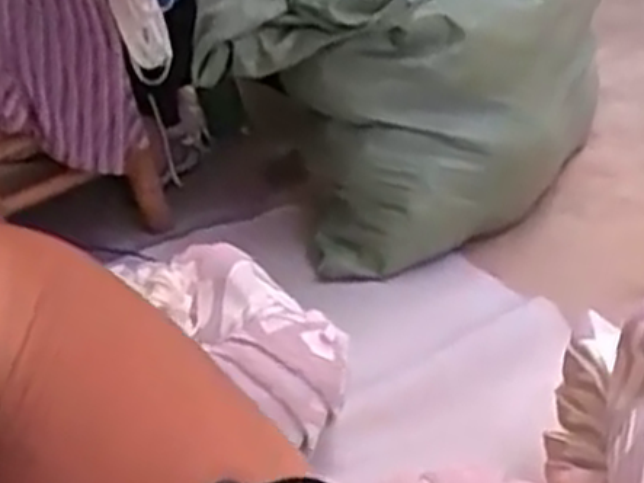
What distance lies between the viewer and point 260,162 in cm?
191.9

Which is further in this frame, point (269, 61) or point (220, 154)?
point (220, 154)

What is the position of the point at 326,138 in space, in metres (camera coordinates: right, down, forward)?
(0.007, -0.138, 1.467)

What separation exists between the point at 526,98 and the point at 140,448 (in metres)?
1.131

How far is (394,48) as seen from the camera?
1.336 m

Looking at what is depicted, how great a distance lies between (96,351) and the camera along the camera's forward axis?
1.026 ft

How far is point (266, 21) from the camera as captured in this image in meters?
1.328

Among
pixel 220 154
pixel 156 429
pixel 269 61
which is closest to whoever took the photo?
pixel 156 429

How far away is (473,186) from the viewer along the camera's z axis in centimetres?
141.6

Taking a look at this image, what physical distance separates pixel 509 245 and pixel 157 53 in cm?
57.6

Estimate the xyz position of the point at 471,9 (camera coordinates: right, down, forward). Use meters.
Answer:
(0.194, -0.297, 1.394)

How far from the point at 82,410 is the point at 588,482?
25.74 inches

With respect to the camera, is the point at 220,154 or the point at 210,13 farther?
the point at 220,154

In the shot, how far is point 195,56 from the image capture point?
141.0cm

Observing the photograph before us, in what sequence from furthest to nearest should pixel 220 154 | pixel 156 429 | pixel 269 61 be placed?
pixel 220 154 → pixel 269 61 → pixel 156 429

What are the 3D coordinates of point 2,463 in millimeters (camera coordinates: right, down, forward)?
(-96, 67, 321)

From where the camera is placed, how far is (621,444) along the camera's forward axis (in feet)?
2.620

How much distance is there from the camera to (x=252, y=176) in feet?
6.366

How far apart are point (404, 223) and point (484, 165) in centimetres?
13.1

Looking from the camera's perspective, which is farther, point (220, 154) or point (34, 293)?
point (220, 154)

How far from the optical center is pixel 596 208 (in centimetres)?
156.9

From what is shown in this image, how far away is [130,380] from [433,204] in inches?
44.79

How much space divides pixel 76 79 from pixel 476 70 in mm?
552
